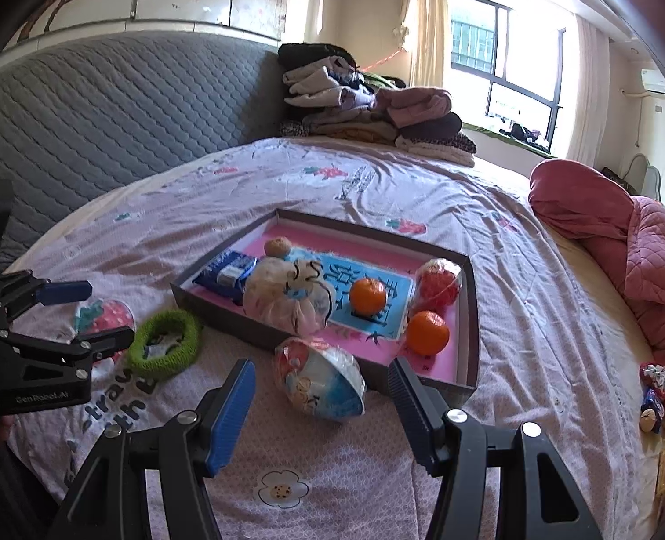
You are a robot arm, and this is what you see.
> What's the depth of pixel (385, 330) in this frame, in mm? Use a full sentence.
The distance between the lens and pixel (385, 330) is 255 mm.
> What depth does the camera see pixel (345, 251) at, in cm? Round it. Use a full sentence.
The range from the camera to pixel (345, 251) is 37 cm.
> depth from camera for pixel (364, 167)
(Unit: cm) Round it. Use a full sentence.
Seen from the camera, pixel (364, 167) lies at a depth of 72 cm.
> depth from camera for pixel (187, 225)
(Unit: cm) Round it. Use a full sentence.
From the viewpoint of this photo, pixel (187, 225) is 40 cm away.
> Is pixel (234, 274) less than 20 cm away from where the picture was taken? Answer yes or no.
no
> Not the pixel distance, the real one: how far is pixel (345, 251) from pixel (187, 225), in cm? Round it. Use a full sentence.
Taking depth into account, pixel (345, 251) and pixel (187, 225) are 27 cm apart.
